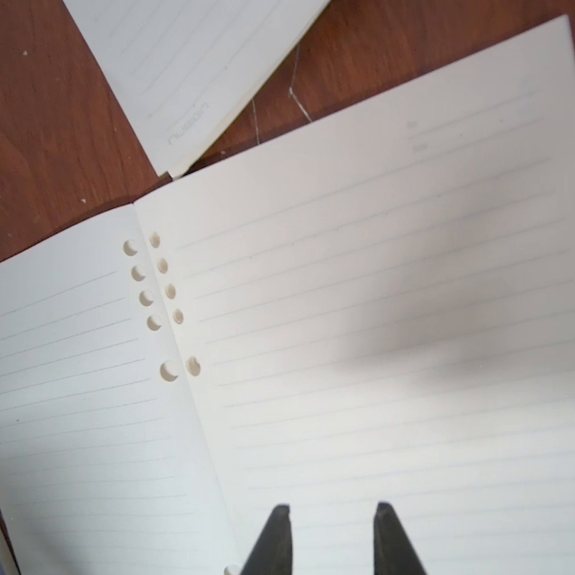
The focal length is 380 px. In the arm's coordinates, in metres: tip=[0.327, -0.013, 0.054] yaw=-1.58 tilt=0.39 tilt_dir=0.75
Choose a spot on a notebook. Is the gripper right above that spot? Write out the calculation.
Notebook: pixel (329, 332)
Spot straight below the gripper: (377, 442)
Error right in the picture ≈ -0.017 m
Error up in the picture ≈ 0.037 m
Picture right, in the arm's axes = (cos(yaw), sin(yaw)) = (cos(-1.58), sin(-1.58)) = (-0.009, -1.000)
Picture up, in the arm's axes = (-sin(yaw), cos(yaw)) = (1.000, -0.009)
Move = error right × picture right + error up × picture up = -0.017 × (-0.009, -1.000) + 0.037 × (1.000, -0.009) = (0.037, 0.017) m
New position = tip + move = (0.327, -0.013) + (0.037, 0.017) = (0.364, 0.004) m
Length of the move = √(0.037² + 0.017²) = 0.041 m
Lined up (within 0.02 m)? 0.041 ≥ 0.02, so no
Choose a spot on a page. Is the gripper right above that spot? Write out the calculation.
Page: pixel (189, 39)
Spot straight below the gripper: (377, 442)
Error right in the picture ≈ -0.066 m
Error up in the picture ≈ 0.127 m
Picture right, in the arm's axes = (cos(yaw), sin(yaw)) = (cos(-1.58), sin(-1.58)) = (-0.009, -1.000)
Picture up, in the arm's axes = (-sin(yaw), cos(yaw)) = (1.000, -0.009)
Move = error right × picture right + error up × picture up = -0.066 × (-0.009, -1.000) + 0.127 × (1.000, -0.009) = (0.128, 0.065) m
New position = tip + move = (0.327, -0.013) + (0.128, 0.065) = (0.455, 0.052) m
Length of the move = √(0.128² + 0.065²) = 0.144 m
Lined up (within 0.02 m)? 0.144 ≥ 0.02, so no
